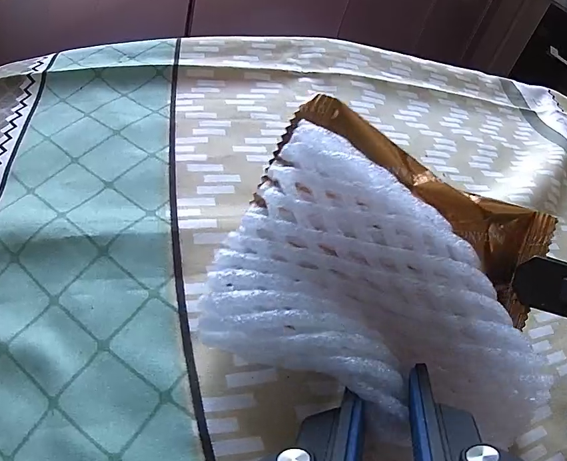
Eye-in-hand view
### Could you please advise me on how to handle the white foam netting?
Pinch it gently, avoiding tears.

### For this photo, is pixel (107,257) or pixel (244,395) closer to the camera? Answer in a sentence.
Pixel (244,395) is in front.

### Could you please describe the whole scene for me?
A piece of white foam netting lies over a shiny copper-brown wrapper on a patterned cloth. The cloth has a green section with a diamond lattice and a beige section with small white dashes, separated by a dark line. Two dark gripper fingers reach in from the bottom, and part of another dark object shows at the right edge.

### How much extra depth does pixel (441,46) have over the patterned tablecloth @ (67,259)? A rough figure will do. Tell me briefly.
Around 93 cm deeper.

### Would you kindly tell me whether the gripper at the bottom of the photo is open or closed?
The gripper looks mostly closed, with its two fingers close together around part of the white foam netting.

